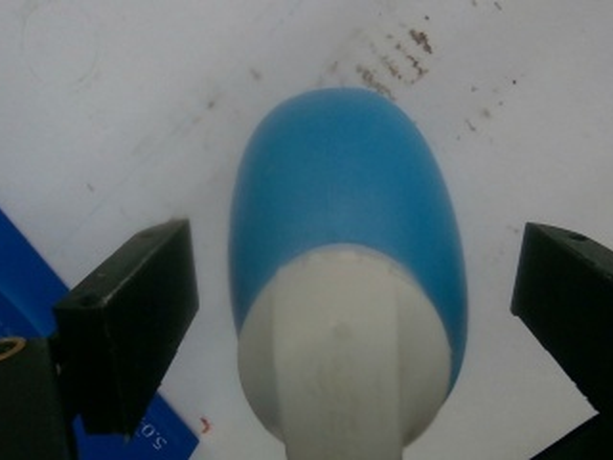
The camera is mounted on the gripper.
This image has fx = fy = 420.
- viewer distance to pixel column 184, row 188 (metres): 0.258
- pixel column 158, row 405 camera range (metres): 0.270
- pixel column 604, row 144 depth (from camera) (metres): 0.227
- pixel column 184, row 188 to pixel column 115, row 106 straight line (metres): 0.065
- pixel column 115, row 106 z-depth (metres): 0.255
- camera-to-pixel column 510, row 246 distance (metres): 0.240
